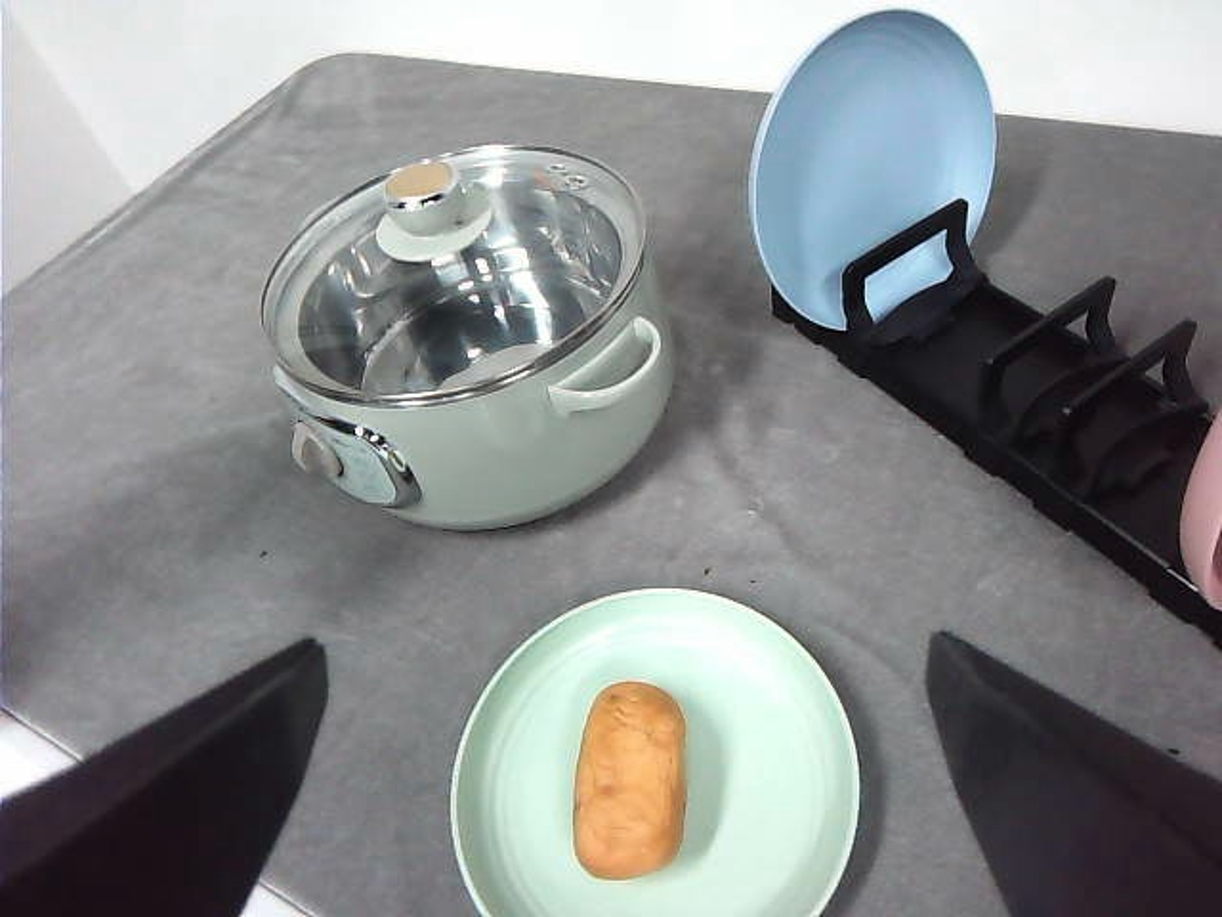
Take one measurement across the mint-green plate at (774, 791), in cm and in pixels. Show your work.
True size ≈ 19.9 cm
Opposite edges: (459, 752), (854, 752)
Apparent size = 854 - 459 = 395 px
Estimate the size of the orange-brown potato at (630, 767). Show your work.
True size ≈ 8.7 cm
Opposite edges: (630, 682), (630, 877)
Apparent size = 877 - 682 = 195 px
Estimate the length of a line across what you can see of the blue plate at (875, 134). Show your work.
True size ≈ 18.5 cm
Opposite edges: (757, 237), (982, 79)
Apparent size = √((982 - 757)² + (237 - 79)²) = 275 px
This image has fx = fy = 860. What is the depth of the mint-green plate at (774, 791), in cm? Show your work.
Depth = focal length · true size / apparent size = 860 · 19.9 / 395 = 43.3 cm
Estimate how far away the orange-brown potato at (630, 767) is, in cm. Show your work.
Depth = focal length · true size / apparent size = 860 · 8.7 / 195 = 38.4 cm
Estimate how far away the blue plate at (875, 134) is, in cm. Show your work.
Depth = focal length · true size / apparent size = 860 · 18.5 / 275 = 57.9 cm
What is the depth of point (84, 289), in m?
0.828
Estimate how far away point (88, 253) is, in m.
0.870
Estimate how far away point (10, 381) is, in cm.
75.4
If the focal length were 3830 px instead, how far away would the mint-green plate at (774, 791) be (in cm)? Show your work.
Depth = focal length · true size / apparent size = 3830 · 19.9 / 395 = 193.0 cm
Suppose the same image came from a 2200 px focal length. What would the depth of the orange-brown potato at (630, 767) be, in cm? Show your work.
Depth = focal length · true size / apparent size = 2200 · 8.7 / 195 = 98.2 cm
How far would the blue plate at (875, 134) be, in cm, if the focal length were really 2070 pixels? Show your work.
Depth = focal length · true size / apparent size = 2070 · 18.5 / 275 = 139.3 cm
